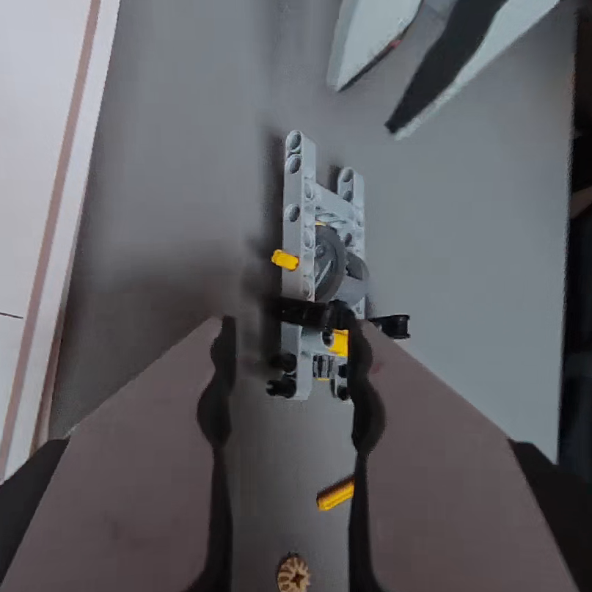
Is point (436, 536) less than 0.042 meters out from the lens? no
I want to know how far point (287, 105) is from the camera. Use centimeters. 22.9 centimeters
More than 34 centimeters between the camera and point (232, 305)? no
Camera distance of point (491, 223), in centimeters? 30.4 centimeters
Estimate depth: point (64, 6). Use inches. 6.3 inches
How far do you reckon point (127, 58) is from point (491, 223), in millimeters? 191 millimeters
